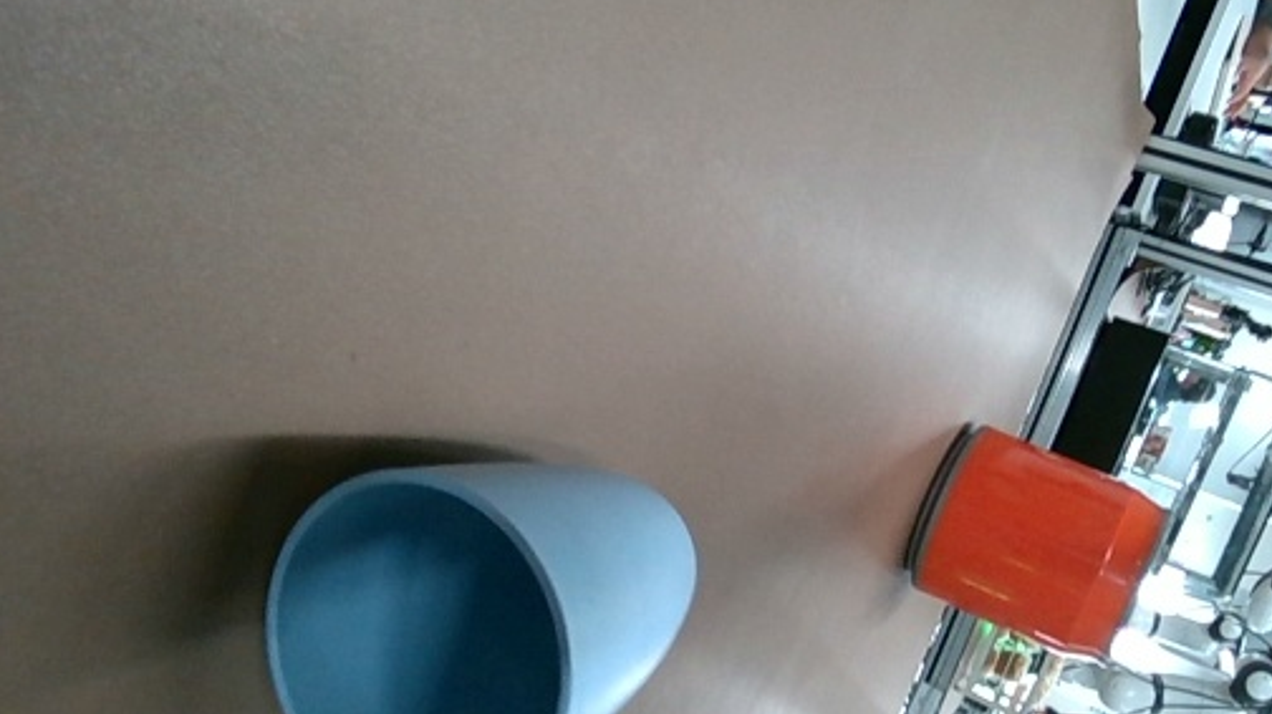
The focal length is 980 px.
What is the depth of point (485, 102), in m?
0.221
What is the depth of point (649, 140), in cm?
28.8
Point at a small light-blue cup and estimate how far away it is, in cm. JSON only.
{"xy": [463, 616], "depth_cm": 26.7}
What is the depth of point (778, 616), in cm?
62.4
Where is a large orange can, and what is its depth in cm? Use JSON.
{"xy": [1030, 541], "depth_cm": 88.2}
